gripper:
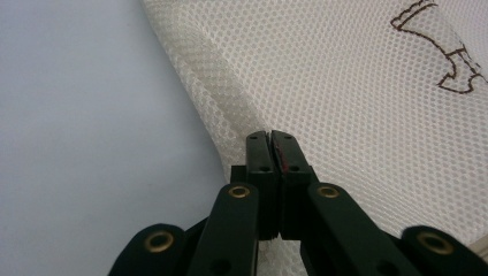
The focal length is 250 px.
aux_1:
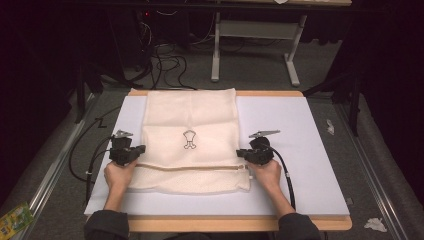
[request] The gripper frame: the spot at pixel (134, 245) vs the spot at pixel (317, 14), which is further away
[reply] the spot at pixel (317, 14)
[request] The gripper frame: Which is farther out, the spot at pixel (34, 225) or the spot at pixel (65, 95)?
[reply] the spot at pixel (65, 95)
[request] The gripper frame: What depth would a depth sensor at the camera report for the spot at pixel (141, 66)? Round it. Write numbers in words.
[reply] fourteen centimetres
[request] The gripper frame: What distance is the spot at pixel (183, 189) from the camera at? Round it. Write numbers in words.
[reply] twelve centimetres
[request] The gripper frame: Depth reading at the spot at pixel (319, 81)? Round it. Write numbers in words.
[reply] sixteen centimetres
